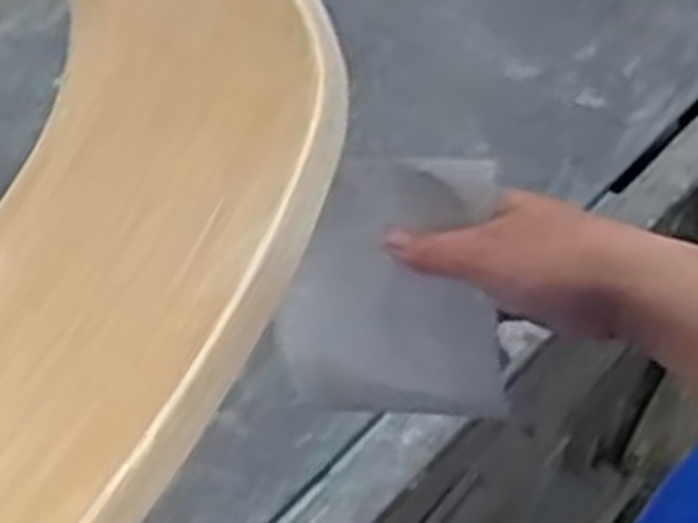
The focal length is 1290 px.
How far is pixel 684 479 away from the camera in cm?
35.7

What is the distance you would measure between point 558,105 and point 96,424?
3.341ft

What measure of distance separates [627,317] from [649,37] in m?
0.804

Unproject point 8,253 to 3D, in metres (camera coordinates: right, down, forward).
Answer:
(-0.096, -0.002, 0.363)

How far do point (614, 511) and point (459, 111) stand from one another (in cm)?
56.5

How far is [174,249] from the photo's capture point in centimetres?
30.0

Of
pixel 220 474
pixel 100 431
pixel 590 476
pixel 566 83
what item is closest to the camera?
pixel 100 431

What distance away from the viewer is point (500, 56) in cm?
127.8

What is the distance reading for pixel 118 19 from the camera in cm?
40.2

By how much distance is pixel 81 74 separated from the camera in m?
0.406

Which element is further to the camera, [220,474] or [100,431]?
[220,474]

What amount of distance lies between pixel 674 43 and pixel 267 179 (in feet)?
3.520

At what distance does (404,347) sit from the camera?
608 mm

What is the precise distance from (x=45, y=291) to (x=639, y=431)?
1216 millimetres

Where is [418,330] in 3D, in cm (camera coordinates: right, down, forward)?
(3.2, 3.2, 60.2)

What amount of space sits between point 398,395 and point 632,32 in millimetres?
768

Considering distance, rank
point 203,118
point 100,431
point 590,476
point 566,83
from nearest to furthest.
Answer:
1. point 100,431
2. point 203,118
3. point 566,83
4. point 590,476

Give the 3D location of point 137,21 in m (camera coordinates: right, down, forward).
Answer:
(-0.063, -0.072, 0.388)

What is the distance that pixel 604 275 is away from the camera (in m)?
0.541

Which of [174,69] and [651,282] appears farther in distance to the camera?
[651,282]

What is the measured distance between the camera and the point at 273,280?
0.273 meters

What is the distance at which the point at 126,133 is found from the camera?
0.355 metres

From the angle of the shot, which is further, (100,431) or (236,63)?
(236,63)
